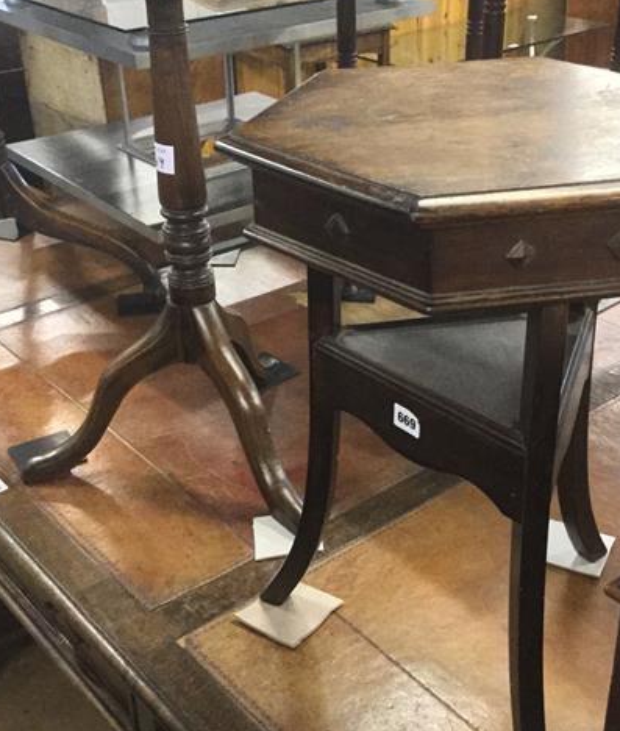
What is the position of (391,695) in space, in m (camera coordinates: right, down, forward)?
(0.10, 0.40, 1.25)

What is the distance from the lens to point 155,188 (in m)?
2.19

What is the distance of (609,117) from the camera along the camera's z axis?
39.6 inches

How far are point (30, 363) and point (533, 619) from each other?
4.27 feet

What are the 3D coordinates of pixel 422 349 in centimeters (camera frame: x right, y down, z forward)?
(12, -2, 112)

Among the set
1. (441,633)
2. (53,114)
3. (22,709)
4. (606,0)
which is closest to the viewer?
(441,633)

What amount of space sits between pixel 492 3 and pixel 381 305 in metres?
0.68

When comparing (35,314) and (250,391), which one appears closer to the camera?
(250,391)

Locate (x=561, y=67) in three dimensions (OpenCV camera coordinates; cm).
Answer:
(30, -36, 120)

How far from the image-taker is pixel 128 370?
1.62 m

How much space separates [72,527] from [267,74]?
2619mm

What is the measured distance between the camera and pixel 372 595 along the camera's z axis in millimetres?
1416

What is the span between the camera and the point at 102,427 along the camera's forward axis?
64.4 inches

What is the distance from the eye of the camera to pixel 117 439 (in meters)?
1.79

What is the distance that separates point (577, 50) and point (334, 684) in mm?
4205

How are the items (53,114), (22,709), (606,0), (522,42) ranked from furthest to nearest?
(606,0) > (522,42) > (53,114) > (22,709)

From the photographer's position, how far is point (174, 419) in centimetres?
184

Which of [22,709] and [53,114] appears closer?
[22,709]

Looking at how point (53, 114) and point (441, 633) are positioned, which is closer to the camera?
point (441, 633)

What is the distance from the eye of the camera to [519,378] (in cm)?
106

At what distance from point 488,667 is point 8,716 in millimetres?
1241

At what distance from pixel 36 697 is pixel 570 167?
176 cm

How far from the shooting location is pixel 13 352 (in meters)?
2.08
